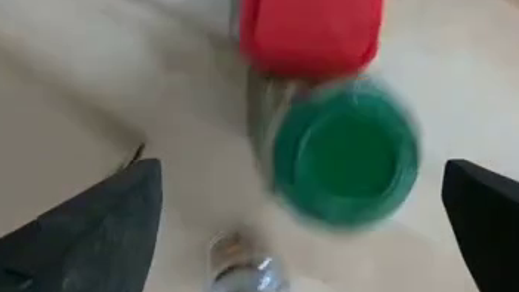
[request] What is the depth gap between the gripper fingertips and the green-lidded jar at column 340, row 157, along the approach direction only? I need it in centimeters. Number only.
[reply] 2.7
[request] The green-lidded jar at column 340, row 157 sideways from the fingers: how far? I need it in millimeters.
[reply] right: 12
